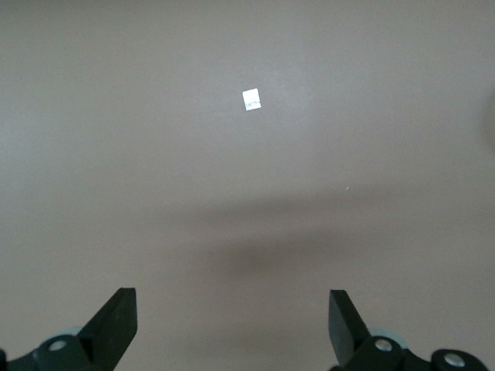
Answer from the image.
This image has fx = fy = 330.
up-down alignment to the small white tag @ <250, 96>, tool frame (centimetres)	up 15.0
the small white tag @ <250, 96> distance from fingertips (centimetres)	39.5
